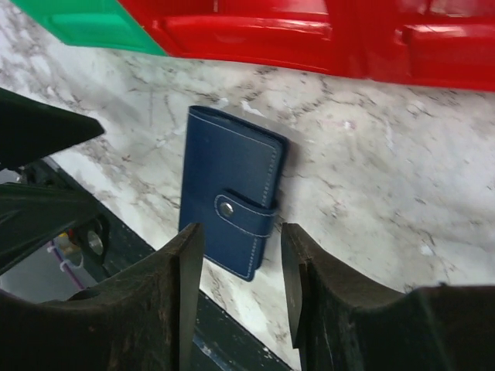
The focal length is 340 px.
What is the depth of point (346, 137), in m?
0.18
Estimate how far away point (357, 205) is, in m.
0.19
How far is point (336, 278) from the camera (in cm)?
8.3
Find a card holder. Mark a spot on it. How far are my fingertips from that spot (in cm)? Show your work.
Where the fingertips would meet: at (243, 229), depth ≈ 14.9 cm
Card holder: at (236, 152), depth ≈ 20.5 cm
Forward = object depth - fingertip depth = 20.5 - 14.9 = 5.6 cm
Right of the fingertips ≈ -0.7 cm
Down from the fingertips ≈ -4.0 cm
Straight-line distance = √(forward² + right² + down²) = √(5.6² + (-0.7)² + (-4.0)²) = 6.9 cm
